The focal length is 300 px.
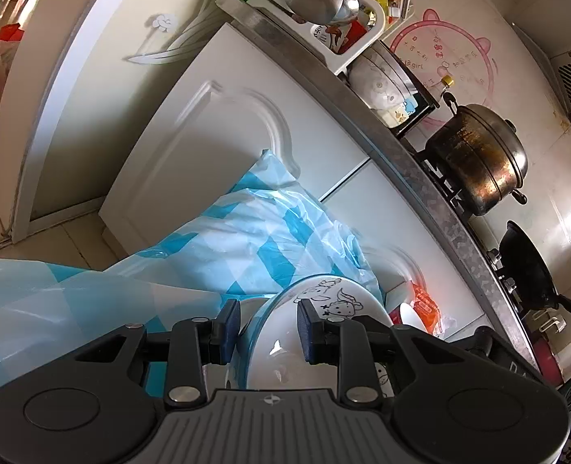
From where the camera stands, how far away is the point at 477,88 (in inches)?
29.33

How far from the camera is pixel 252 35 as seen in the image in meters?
0.407

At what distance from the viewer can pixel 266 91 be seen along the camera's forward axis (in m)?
0.432

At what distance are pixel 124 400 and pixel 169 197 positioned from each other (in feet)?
1.724

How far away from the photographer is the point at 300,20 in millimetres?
375

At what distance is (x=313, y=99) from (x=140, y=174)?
1.179ft

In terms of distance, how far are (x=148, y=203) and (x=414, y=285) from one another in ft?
1.663

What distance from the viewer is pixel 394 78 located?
0.399m

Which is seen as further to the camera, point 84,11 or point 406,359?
point 84,11

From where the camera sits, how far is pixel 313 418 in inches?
2.08

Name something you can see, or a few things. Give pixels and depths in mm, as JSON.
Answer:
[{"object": "scorched lidded pot", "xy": [484, 158], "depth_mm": 499}, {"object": "black wok", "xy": [528, 268], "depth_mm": 555}]

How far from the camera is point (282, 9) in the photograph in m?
0.376

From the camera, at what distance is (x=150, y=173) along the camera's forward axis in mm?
535

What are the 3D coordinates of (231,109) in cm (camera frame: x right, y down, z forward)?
(-8.7, -19.7, 45.5)

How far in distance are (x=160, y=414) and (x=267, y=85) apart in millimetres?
460

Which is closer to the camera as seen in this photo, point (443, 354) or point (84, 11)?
point (443, 354)

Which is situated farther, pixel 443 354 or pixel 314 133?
pixel 314 133

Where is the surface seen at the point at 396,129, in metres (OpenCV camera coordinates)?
(0.215, -0.199, 0.536)
